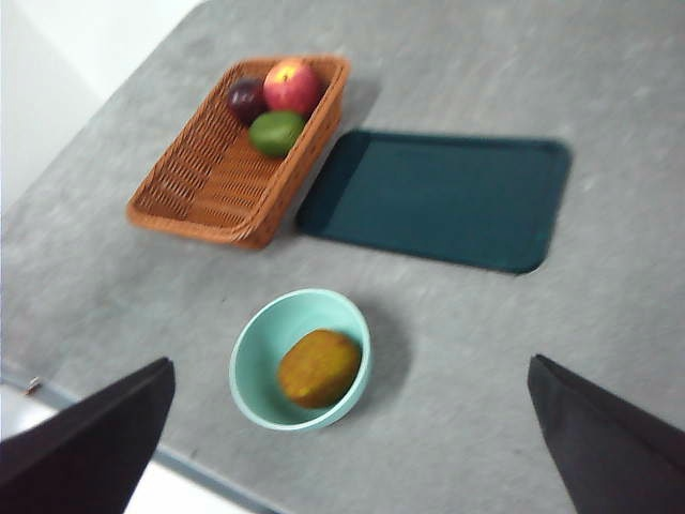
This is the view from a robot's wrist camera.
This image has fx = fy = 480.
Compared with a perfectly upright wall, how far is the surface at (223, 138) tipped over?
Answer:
20°.
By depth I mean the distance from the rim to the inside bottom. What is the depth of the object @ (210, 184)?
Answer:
5.4 cm.
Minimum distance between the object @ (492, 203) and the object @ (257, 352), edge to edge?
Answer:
8.9 cm.
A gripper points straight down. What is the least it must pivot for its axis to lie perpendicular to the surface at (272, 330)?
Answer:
69°.
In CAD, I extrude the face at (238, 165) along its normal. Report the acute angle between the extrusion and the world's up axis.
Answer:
1°.
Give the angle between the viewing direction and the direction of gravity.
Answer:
39°.
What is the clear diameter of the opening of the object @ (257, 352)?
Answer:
11.3 cm.
